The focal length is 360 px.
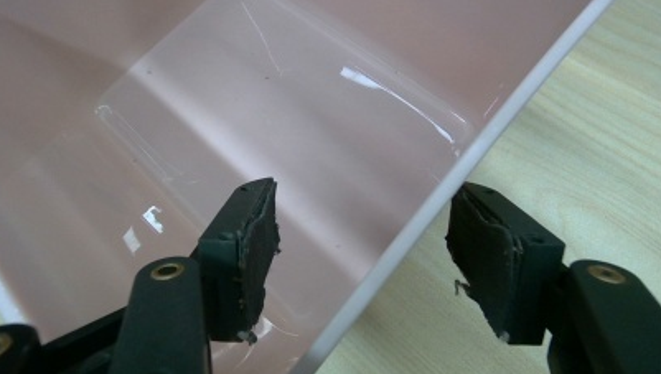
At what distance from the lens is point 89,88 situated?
0.750ft

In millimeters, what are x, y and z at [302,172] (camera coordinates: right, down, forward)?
(-16, -8, 200)

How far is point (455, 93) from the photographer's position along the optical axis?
0.20 metres

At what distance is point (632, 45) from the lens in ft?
0.66

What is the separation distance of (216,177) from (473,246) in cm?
15.8

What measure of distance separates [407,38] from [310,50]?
0.196ft

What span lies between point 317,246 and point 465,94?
0.12 m

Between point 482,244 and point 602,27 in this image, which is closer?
point 482,244

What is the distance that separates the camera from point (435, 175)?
0.19 m

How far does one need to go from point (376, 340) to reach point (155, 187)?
0.489ft

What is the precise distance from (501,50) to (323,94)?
0.339 ft

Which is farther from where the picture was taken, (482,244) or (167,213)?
(167,213)

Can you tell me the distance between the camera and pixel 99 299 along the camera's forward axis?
191 mm

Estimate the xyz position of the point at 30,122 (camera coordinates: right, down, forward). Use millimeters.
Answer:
(-180, -39, 213)

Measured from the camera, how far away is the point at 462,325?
0.17m

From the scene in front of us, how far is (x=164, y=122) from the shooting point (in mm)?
222

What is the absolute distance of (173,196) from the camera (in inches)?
8.10

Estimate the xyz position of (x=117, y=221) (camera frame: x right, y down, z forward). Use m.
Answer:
(-0.122, 0.020, 0.205)

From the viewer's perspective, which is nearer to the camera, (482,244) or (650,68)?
(482,244)

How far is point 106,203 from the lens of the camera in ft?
0.69

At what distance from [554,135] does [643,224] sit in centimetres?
5.8
